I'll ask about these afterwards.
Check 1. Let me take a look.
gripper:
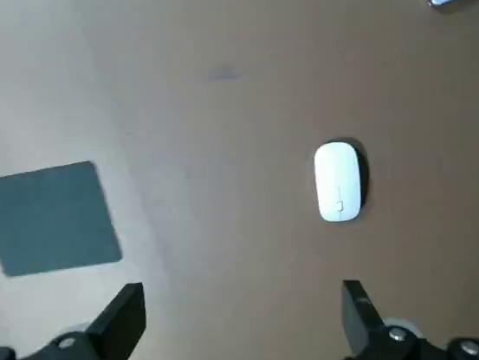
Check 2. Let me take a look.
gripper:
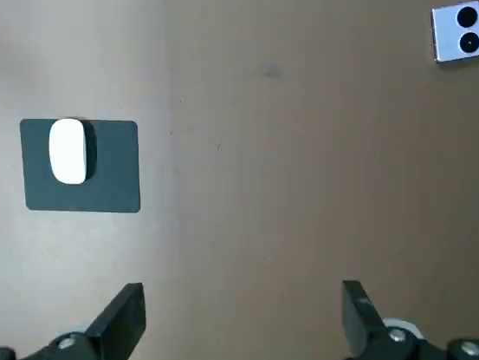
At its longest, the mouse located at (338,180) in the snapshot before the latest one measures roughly 114 mm.
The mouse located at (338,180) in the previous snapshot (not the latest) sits 452 mm from the camera.
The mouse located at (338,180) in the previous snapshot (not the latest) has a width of 60 mm.
